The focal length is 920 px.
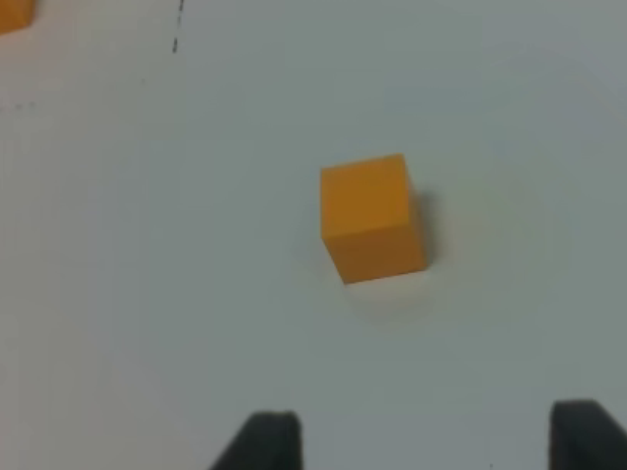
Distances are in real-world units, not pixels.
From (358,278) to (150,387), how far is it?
108 millimetres

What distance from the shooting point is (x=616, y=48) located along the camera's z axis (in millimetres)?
476

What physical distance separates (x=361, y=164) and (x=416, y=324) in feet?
0.257

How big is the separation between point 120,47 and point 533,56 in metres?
0.261

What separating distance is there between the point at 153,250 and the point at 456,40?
20.2 cm

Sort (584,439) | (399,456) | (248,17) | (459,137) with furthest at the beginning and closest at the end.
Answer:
1. (248,17)
2. (459,137)
3. (399,456)
4. (584,439)

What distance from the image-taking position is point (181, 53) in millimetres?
575

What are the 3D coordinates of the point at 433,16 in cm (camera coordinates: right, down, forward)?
(6.9, -12.6, 53.1)

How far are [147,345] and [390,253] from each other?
4.97 inches

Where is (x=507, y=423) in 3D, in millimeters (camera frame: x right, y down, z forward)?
(79, 77, 376)

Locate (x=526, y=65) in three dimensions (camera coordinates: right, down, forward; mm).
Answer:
(113, -90, 488)

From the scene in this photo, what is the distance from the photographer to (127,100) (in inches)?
22.12

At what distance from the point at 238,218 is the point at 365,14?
0.508 ft

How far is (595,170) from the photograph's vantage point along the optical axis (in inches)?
17.13

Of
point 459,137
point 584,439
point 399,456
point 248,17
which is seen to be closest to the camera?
point 584,439

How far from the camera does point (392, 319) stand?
1.381 feet

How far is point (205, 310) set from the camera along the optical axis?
1.490 ft

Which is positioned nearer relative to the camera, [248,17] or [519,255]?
[519,255]

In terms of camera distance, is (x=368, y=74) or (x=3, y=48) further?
(x=3, y=48)

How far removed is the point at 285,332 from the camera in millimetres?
434

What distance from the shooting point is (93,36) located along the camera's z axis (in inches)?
23.98

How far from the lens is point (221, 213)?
0.488m

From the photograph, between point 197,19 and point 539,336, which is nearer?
point 539,336
